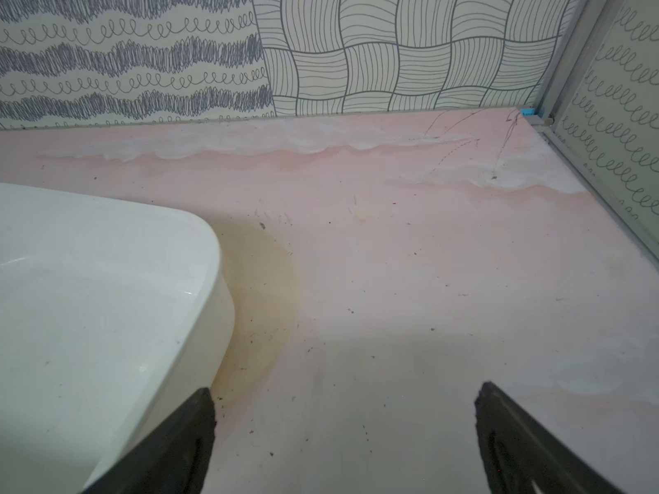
### Who is nearer to the camera, the spot at (536,137) or the spot at (323,250)?
a: the spot at (323,250) b: the spot at (536,137)
a

### Along the camera's depth axis, how much farther is the spot at (501,133) than the spot at (250,333)?
a: 230 mm b: 139 mm c: 85 mm
b

### Between the spot at (281,444) and the spot at (536,137), how far is it?
a: 232 mm b: 400 mm
b

### Let me know the depth of the spot at (59,336).
a: 506 mm b: 202 mm c: 800 mm d: 319 mm
b

### Please tell me the depth of the spot at (141,20) as seen from the camera.
a: 225 mm b: 90 mm c: 142 mm d: 357 mm
d

### From this vantage point, how far off is the spot at (281,444)?
a: 42 mm b: 292 mm c: 153 mm d: 81 mm
c

### Quick check: how far is the spot at (141,20) from the spot at (250,333)?
a: 405 mm b: 578 mm
a

